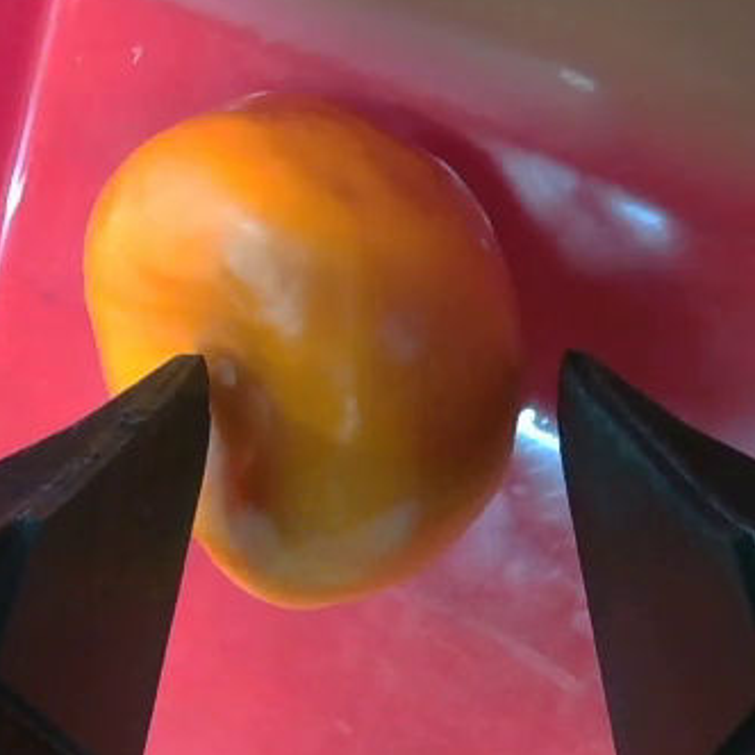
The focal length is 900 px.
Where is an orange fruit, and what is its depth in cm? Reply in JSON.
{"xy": [314, 330], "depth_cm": 12.1}
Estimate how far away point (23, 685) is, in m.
0.072
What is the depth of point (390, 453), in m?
0.124
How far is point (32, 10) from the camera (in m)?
0.204
